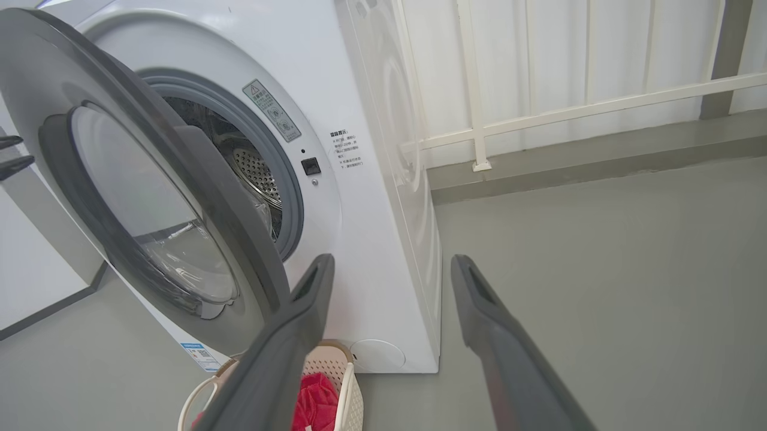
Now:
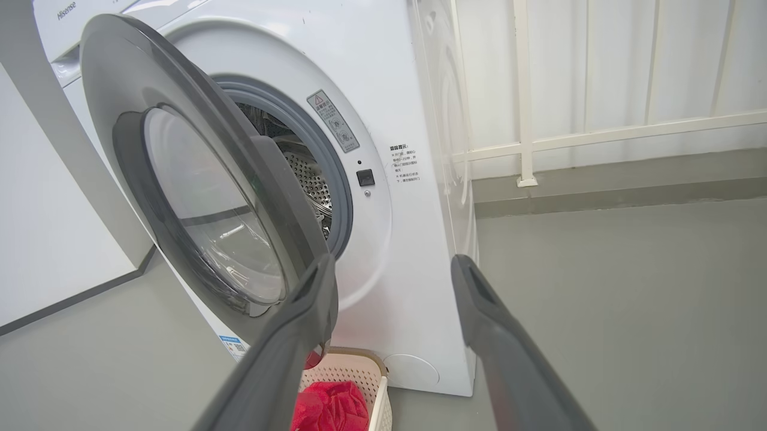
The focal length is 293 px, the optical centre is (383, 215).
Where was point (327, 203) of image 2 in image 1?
[277, 195]
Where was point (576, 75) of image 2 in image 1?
[520, 60]
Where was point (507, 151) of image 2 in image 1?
[460, 137]
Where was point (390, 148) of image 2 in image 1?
[331, 135]
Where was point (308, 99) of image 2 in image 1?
[244, 90]
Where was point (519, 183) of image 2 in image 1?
[474, 168]
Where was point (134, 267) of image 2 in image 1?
[86, 283]
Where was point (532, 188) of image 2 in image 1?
[486, 171]
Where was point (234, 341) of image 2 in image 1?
[197, 347]
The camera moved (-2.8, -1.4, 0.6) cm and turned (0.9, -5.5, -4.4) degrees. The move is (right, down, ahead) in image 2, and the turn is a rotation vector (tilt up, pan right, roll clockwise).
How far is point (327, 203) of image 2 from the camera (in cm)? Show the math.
Match in image 1: (277, 195)
Lens distortion: small
Without the rotation = (277, 195) rotated by (-0.9, 5.5, 4.4) degrees = (309, 193)
Parallax in x = 309 - 327 = -18 px
Pixels from centre = 309 - 383 = -74 px
Depth = (focal length * move right - pixels from centre * move ahead) / parallax = (293 * (-2.8) - (-74) * 0.6) / (-18) = (-820.4 - (-44.4)) / (-18) = -776 / (-18) = 43.1 cm
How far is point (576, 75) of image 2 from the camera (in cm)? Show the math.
Match in image 1: (520, 60)
Lens distortion: small
Without the rotation = (520, 60) rotated by (-0.9, 5.5, 4.4) degrees = (567, 70)
Parallax in x = 567 - 576 = -9 px, too small to triangulate
Depth by eye ~ 86.5 cm
